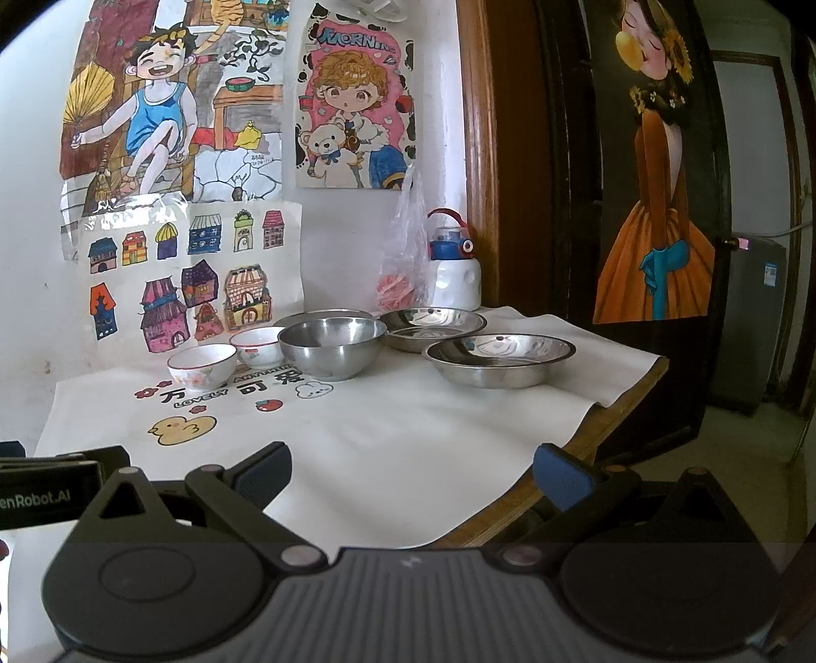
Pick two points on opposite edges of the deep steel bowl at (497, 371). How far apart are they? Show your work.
Physical size ≈ 13.5 cm
Edge pixels: (433, 364), (566, 359)
Size in the image = √((566 − 433)² + (364 − 359)²) = 133 px
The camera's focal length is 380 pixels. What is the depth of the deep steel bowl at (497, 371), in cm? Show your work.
Depth = focal length × physical size / size in the image = 380 × 13.5 / 133 = 38.6 cm
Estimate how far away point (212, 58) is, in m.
0.406
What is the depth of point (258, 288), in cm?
58.7
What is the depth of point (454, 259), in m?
0.671
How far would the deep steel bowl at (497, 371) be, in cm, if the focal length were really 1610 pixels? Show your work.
Depth = focal length × physical size / size in the image = 1610 × 13.5 / 133 = 163.4 cm
